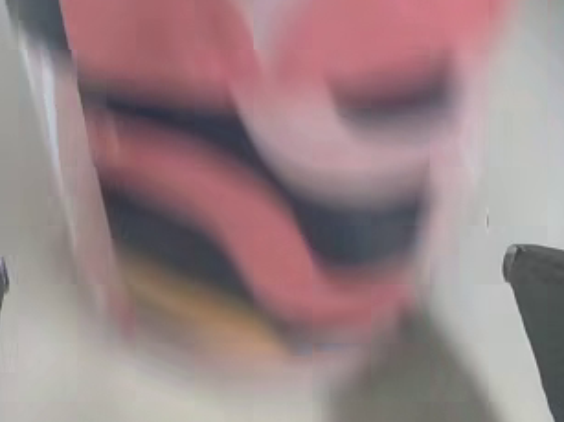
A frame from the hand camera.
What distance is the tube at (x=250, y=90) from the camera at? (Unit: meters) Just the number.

0.075

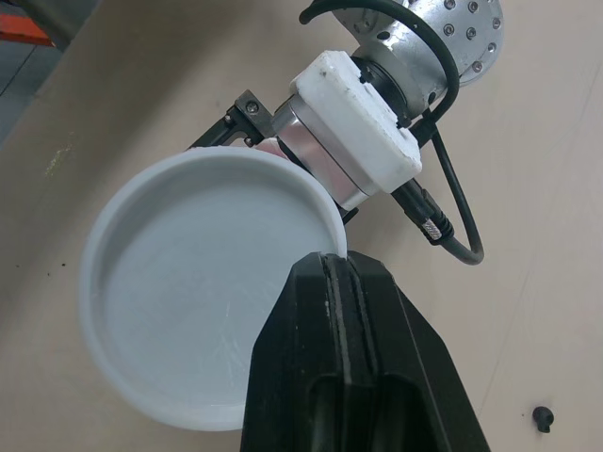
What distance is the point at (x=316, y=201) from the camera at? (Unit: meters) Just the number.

0.102

